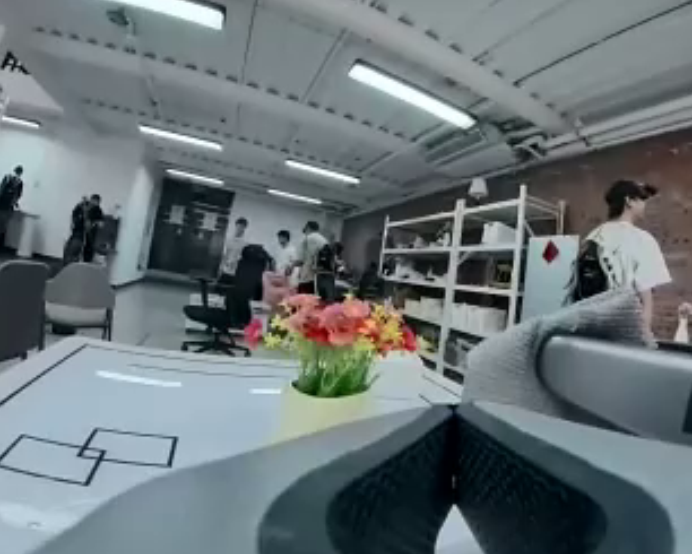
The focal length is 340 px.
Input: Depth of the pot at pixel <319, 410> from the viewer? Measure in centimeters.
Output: 38 cm
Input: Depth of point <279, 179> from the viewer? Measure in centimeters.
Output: 616 cm
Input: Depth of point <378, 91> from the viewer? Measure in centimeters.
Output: 344 cm
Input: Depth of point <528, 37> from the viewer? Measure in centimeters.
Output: 198 cm
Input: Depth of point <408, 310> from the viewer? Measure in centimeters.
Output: 472 cm
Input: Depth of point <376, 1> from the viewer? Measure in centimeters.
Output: 208 cm
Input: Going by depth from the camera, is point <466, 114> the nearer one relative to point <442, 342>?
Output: Yes
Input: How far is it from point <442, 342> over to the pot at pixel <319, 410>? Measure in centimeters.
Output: 365 cm
